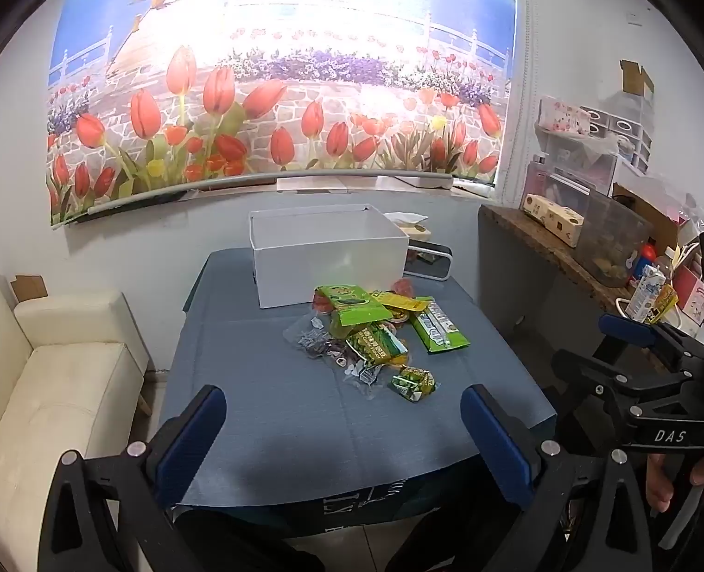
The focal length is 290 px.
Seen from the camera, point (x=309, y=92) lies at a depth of 58.1 centimeters.
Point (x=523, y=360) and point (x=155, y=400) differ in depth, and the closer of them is point (x=155, y=400).
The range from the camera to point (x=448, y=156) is 81.0 centimeters.
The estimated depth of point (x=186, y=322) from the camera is 45.1 centimeters.
